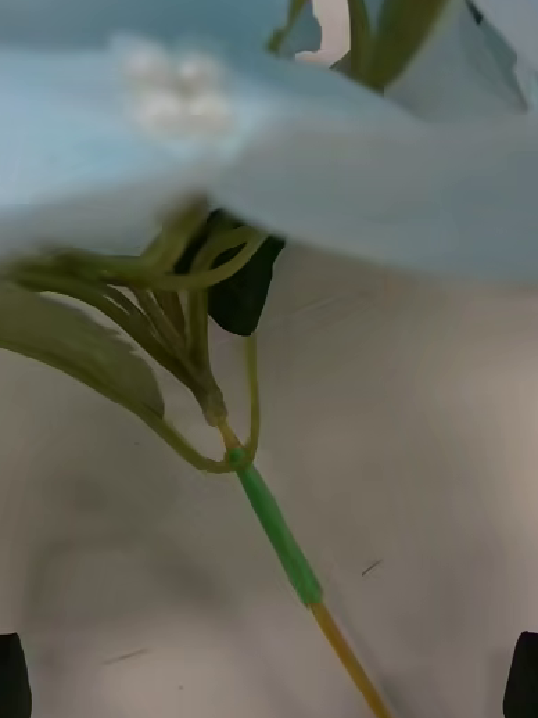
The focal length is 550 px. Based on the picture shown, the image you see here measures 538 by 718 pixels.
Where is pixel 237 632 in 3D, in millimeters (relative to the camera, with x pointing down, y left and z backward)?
(59, 7, -113)

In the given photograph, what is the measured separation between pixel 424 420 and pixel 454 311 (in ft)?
0.092

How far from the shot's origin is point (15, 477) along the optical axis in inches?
4.63

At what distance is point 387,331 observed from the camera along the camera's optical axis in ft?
0.428

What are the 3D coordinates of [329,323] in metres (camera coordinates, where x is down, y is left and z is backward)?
(-0.008, -0.014, -0.130)

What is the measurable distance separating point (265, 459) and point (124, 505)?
3.3 cm

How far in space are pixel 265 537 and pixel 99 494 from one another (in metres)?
0.038

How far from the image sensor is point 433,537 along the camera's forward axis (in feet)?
0.394

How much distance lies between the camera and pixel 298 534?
11.9cm

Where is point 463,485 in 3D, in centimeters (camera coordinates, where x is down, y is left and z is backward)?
(2.9, -4.5, -12.3)

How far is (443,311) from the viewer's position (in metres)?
0.132

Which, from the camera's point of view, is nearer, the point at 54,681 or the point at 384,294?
the point at 54,681

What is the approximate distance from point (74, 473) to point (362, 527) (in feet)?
0.213

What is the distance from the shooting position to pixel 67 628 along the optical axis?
0.111m

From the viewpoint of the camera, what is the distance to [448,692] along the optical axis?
0.113 meters

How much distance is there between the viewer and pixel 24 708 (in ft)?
0.322

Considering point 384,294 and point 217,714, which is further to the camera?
point 384,294

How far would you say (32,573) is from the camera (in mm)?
113

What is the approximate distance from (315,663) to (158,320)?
0.266ft

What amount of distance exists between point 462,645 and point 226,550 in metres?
0.055
